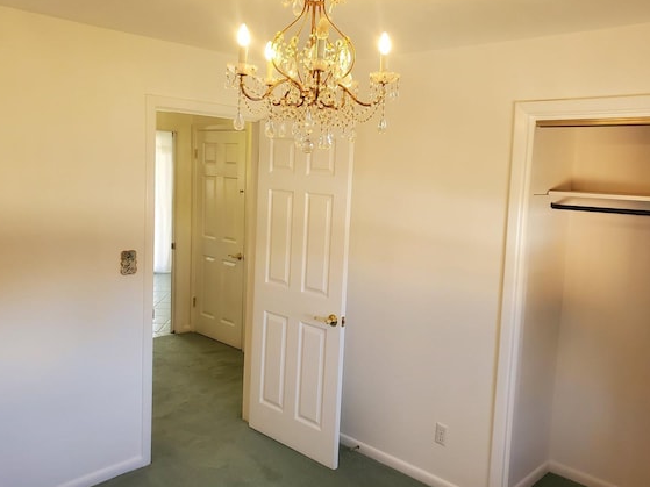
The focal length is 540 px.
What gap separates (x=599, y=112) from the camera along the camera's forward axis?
2.33 m

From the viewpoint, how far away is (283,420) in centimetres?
339

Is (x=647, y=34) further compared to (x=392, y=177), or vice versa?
(x=392, y=177)

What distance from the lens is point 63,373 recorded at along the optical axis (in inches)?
106

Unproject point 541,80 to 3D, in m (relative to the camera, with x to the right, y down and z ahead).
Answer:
(1.00, -0.75, 2.48)

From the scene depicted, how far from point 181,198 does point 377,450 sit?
10.4 feet

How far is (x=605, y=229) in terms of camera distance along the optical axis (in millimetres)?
2983

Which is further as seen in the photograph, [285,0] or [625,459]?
[625,459]

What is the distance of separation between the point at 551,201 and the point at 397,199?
0.83 m

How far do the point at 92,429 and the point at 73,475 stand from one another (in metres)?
0.24

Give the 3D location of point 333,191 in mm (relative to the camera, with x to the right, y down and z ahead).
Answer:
(46, -297, 3038)

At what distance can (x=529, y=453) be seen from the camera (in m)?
3.08

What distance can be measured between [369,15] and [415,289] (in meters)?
1.47

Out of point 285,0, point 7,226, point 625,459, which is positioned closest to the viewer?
point 285,0

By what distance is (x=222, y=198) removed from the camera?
506 cm

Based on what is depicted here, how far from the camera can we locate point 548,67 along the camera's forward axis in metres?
2.45

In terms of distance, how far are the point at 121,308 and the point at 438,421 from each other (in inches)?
72.4

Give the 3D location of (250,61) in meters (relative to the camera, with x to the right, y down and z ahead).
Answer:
(-0.44, -1.08, 3.16)

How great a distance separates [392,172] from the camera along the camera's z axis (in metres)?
3.05

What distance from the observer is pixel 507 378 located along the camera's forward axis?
2.71 metres

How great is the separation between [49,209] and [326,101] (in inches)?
64.0

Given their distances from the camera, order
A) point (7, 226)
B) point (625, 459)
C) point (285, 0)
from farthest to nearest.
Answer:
1. point (625, 459)
2. point (7, 226)
3. point (285, 0)

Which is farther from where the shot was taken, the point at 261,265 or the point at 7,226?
the point at 261,265
